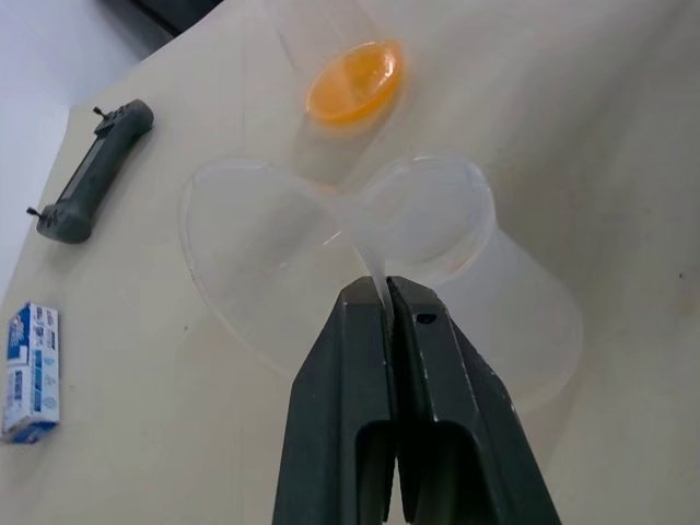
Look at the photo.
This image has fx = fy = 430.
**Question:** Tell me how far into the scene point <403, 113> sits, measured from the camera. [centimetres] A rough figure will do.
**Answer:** Depth: 35 cm.

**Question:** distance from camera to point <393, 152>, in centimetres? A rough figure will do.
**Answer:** Maybe 33 cm.

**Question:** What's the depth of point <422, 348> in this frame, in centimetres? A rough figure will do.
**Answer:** Close to 7 cm.

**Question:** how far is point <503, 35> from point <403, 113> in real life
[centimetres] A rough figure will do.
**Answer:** I get 10 cm.

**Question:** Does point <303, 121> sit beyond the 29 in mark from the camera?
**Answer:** No

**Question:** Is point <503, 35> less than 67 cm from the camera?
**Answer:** Yes

